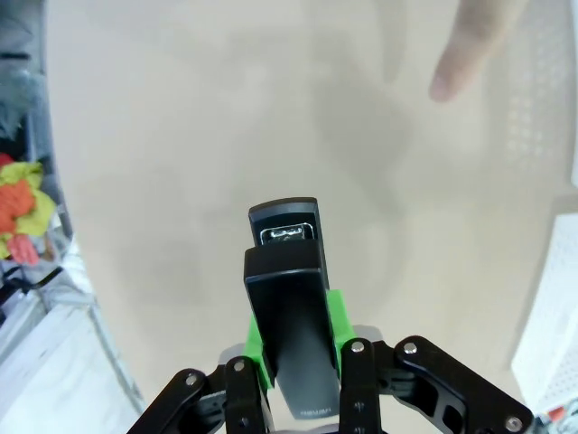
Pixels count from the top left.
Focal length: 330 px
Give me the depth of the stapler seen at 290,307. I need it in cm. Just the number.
11.5
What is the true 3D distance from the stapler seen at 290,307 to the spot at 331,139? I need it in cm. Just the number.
13.5
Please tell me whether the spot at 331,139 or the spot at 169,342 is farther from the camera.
spot at 169,342
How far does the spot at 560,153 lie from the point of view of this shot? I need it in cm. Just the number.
22.3
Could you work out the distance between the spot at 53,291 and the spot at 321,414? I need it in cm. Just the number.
168.6
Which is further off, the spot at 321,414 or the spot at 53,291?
spot at 53,291
